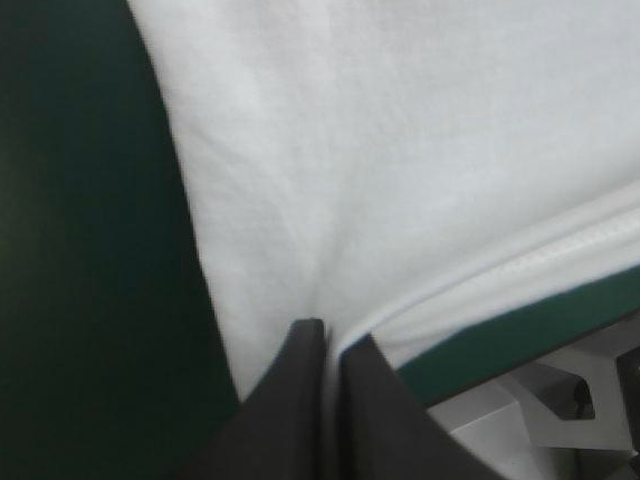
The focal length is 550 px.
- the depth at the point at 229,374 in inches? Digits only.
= 6.6
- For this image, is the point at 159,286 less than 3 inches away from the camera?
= no
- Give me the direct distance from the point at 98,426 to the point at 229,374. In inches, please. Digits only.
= 1.6
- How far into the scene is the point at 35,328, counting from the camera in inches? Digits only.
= 5.9
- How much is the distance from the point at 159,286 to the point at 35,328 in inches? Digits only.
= 1.3
